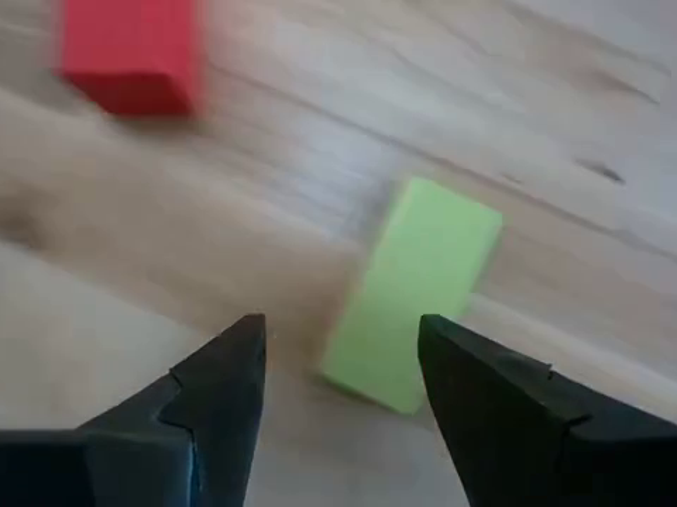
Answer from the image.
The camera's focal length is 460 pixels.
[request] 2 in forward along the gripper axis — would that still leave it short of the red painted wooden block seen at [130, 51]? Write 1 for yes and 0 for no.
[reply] 0
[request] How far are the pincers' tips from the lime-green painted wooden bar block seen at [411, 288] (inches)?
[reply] 1.2
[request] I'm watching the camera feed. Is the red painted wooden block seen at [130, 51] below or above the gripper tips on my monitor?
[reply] above
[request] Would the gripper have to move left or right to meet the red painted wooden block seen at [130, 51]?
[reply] left
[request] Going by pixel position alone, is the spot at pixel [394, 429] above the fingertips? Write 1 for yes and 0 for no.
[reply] 0
